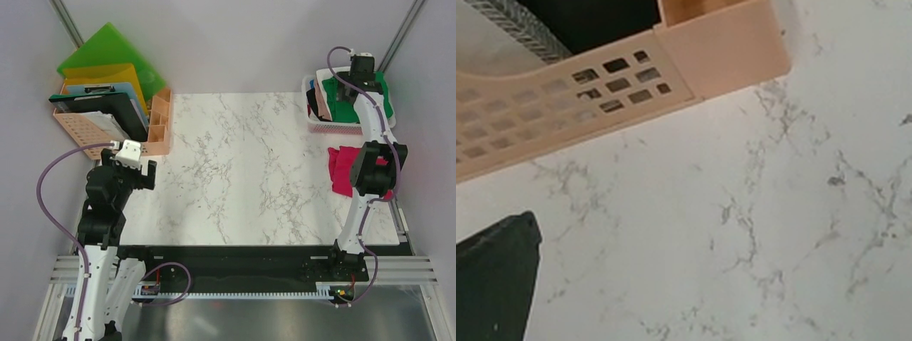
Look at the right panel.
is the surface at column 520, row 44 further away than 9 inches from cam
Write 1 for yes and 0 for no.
1
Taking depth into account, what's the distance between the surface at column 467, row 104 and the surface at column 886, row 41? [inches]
10.8 inches
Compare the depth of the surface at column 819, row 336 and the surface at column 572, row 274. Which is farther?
the surface at column 572, row 274
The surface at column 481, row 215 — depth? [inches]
19.4 inches
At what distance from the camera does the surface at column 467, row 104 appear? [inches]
16.8 inches
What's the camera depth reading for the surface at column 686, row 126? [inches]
18.4 inches
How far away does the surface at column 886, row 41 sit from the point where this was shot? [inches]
17.5 inches
